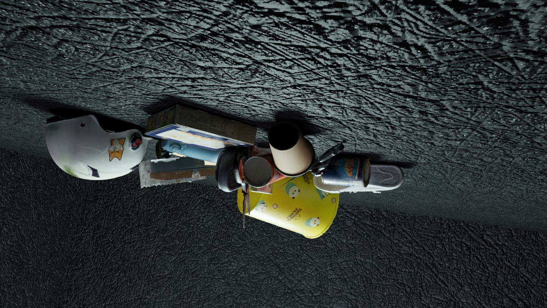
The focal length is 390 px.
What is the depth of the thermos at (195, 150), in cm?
101.9
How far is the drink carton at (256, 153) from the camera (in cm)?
105.6
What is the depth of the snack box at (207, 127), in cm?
84.1
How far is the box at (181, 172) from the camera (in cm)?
113.3
